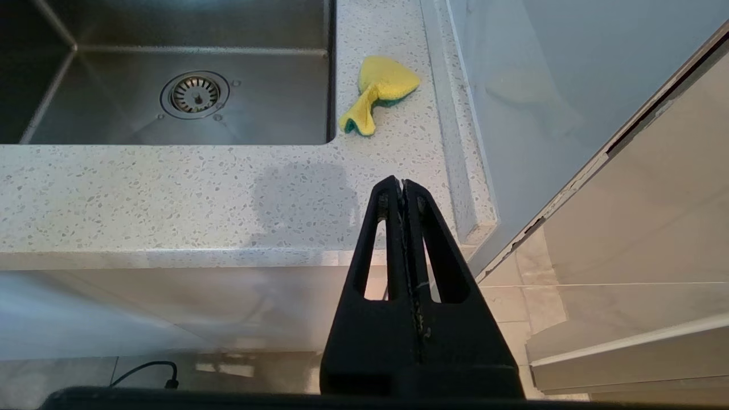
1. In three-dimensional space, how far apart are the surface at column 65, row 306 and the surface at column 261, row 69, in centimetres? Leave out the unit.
49.0
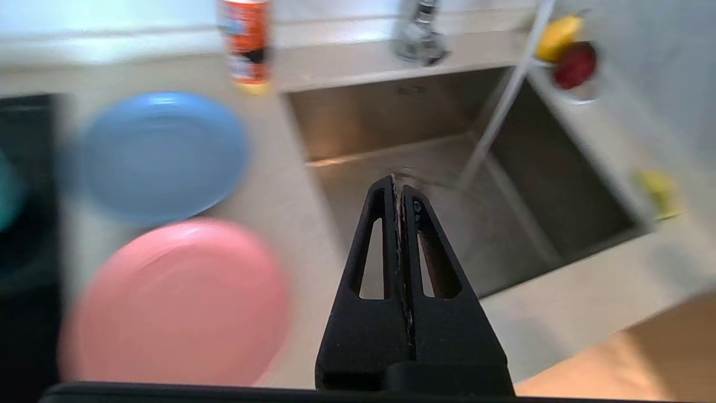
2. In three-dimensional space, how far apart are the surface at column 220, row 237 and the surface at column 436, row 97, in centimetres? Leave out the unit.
53.2
